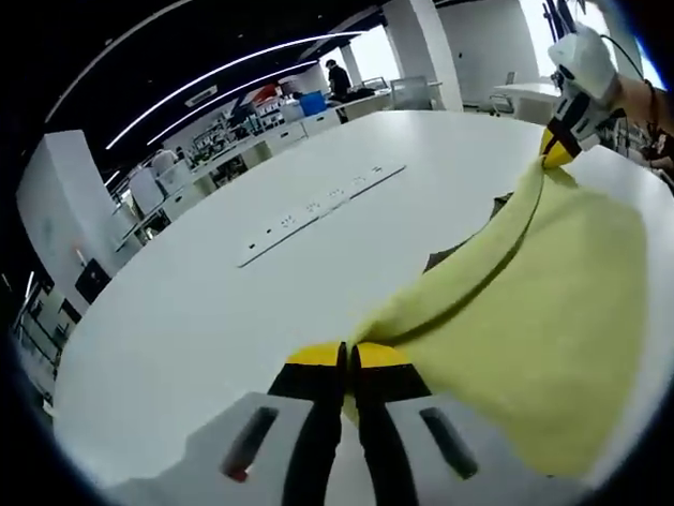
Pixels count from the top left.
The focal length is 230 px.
[request] What distance separates the white table at [207, 295] from the spot at pixel [346, 416]?
[reply] 23.2 cm.
[request] What is the direct line distance between the spot at pixel [243, 216] and the yellow garment at [528, 316]?
[reply] 45.1 cm.
[request] depth from camera for the spot at pixel [499, 158]
[reply] 27.2 cm.
